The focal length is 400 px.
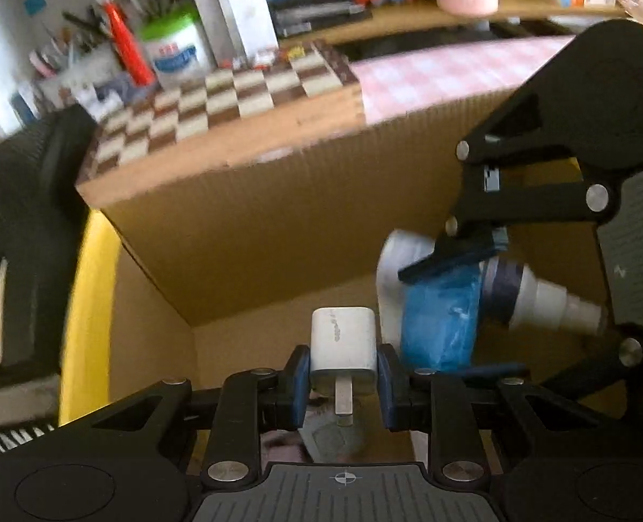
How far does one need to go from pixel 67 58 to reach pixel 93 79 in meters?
0.064

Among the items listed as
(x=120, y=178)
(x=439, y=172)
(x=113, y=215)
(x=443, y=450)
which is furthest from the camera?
(x=120, y=178)

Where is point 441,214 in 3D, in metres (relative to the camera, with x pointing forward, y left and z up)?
(0.220, -0.068, 0.026)

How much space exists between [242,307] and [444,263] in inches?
5.76

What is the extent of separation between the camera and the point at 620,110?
2.93 inches

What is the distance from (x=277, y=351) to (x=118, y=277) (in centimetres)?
10.5

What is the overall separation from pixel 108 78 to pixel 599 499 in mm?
675

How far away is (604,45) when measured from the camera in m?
0.075

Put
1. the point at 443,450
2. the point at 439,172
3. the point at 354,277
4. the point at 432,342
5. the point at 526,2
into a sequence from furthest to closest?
the point at 526,2
the point at 354,277
the point at 439,172
the point at 432,342
the point at 443,450

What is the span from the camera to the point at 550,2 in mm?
445

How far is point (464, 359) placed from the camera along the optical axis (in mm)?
140

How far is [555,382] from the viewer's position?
0.093m

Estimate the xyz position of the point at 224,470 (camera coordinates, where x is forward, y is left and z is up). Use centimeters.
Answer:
(6.0, 1.7, -3.6)

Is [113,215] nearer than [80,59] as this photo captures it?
Yes

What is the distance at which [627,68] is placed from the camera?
7.0cm

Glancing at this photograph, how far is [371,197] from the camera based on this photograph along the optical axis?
0.660ft

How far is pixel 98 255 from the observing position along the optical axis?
0.160 m

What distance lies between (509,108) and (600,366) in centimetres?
8.2

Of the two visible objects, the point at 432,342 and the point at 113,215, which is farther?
the point at 113,215

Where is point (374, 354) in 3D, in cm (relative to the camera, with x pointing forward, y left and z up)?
(12.4, -1.7, -3.0)

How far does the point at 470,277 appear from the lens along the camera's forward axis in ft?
0.475

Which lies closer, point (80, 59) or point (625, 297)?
point (625, 297)

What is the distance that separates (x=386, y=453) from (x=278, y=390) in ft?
0.376
